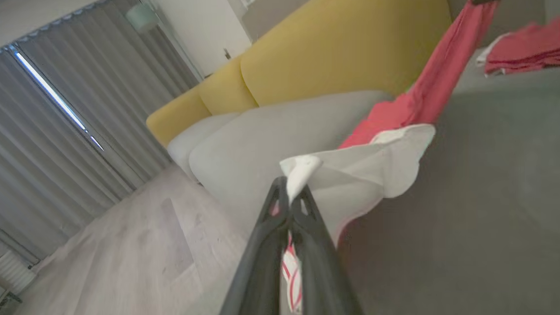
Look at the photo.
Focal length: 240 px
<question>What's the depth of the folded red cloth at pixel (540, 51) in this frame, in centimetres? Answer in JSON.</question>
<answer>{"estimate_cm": 34}</answer>
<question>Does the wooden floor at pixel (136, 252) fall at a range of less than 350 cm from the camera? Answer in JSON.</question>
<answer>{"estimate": true}</answer>
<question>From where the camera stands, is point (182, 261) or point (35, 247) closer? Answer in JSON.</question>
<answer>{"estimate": "point (182, 261)"}</answer>
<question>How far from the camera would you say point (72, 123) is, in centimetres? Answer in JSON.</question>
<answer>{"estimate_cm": 279}</answer>
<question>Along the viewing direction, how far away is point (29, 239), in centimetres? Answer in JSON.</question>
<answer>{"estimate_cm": 265}</answer>
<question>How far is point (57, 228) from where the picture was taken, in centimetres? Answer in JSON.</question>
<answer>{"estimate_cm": 279}</answer>
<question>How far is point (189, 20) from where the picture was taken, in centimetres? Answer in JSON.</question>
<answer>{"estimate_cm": 236}</answer>
